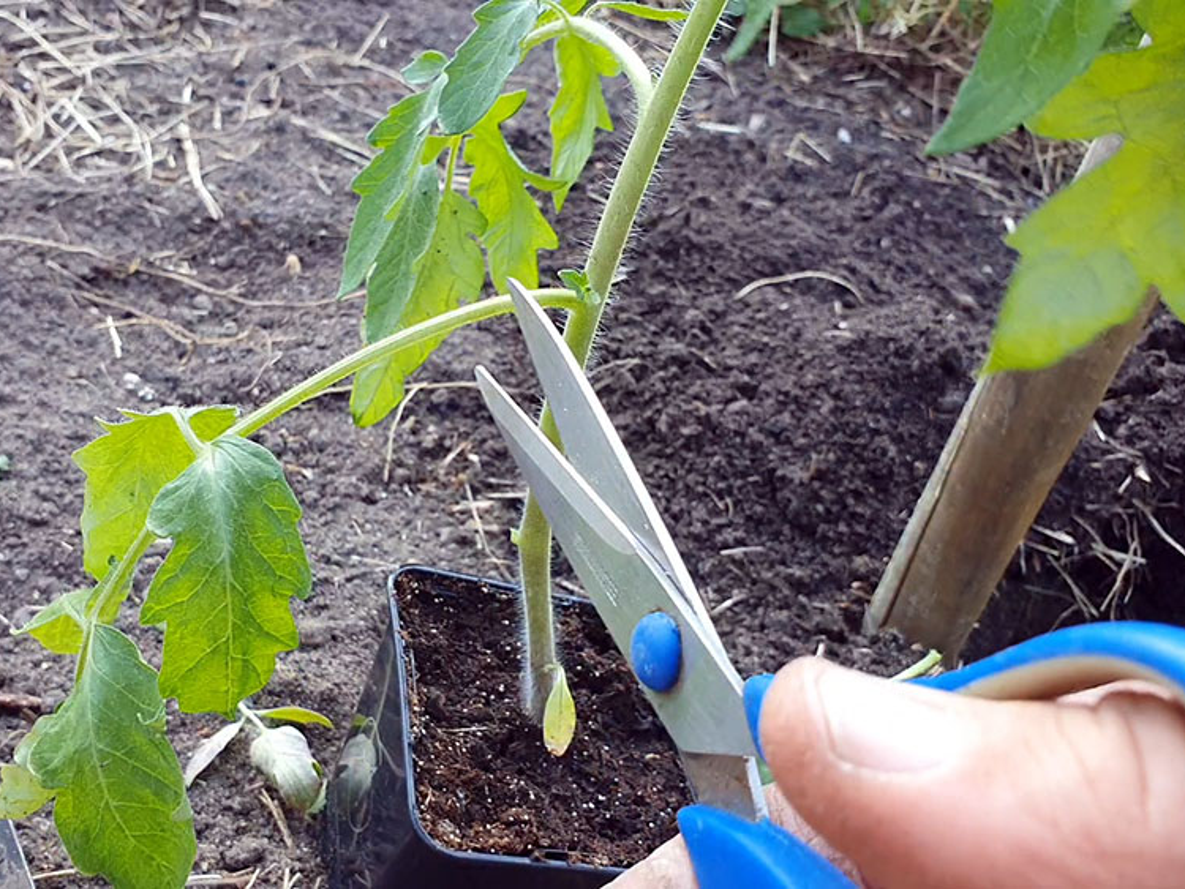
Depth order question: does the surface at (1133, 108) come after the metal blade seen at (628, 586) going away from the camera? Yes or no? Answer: No.
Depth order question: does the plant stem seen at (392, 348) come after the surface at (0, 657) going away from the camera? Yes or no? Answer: No.
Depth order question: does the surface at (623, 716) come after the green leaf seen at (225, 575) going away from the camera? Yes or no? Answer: Yes.
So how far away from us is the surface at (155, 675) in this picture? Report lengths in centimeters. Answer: 37.3
